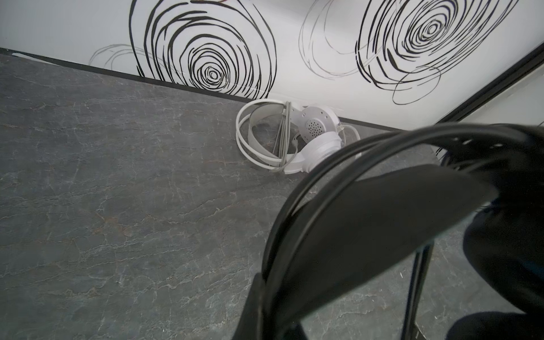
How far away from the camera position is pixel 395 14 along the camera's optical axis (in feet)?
1.289

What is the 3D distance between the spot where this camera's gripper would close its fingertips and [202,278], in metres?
0.221

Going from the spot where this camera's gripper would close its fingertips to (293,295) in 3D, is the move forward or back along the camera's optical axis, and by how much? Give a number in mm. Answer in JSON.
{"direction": "back", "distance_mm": 32}

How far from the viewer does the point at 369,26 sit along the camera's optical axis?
40.9cm

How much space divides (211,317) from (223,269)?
0.055m

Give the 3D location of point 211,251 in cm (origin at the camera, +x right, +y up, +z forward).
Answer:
(-8.9, -11.3, 29.1)

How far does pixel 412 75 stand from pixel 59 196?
0.775 metres

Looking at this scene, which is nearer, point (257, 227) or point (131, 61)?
point (257, 227)

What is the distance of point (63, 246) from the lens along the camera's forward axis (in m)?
0.243

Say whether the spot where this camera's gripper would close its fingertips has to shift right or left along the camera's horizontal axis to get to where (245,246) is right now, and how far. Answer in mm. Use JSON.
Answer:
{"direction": "left", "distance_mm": 39}

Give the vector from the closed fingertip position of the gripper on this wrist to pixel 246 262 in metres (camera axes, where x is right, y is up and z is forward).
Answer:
(-0.037, -0.081, 0.204)

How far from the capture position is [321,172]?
8.3 centimetres

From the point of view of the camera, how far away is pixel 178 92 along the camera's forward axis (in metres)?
0.425

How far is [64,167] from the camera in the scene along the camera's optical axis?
0.941 ft

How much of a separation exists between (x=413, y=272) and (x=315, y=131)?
13.23 inches

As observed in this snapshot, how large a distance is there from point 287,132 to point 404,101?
1.445ft

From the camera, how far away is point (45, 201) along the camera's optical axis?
0.852 feet

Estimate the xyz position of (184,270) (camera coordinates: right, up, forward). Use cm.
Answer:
(-12.2, -13.0, 26.9)

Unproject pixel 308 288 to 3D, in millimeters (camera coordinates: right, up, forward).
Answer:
(13, -35, 61)

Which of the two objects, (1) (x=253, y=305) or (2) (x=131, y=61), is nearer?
(1) (x=253, y=305)

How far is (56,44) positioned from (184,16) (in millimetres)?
268

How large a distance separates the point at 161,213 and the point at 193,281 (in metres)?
0.108

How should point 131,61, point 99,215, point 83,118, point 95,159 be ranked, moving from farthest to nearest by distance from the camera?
point 131,61
point 83,118
point 95,159
point 99,215

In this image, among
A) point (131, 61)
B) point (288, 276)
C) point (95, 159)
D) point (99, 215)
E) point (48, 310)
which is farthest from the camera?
point (131, 61)

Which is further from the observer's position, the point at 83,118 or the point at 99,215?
the point at 83,118

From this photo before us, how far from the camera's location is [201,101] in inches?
17.01

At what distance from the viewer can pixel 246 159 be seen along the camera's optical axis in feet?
1.293
